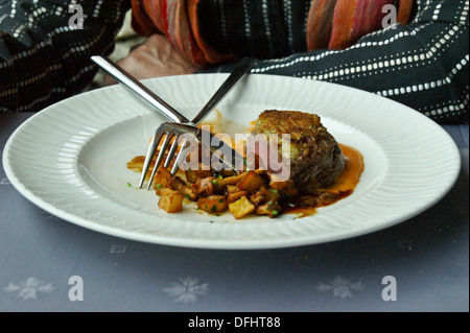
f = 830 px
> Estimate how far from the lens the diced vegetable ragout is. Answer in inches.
Approx. 20.7 in.
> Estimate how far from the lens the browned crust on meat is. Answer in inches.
Approx. 21.3 in.
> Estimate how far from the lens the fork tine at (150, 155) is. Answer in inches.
Approx. 21.2 in.
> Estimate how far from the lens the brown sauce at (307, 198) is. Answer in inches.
Approx. 20.8 in.
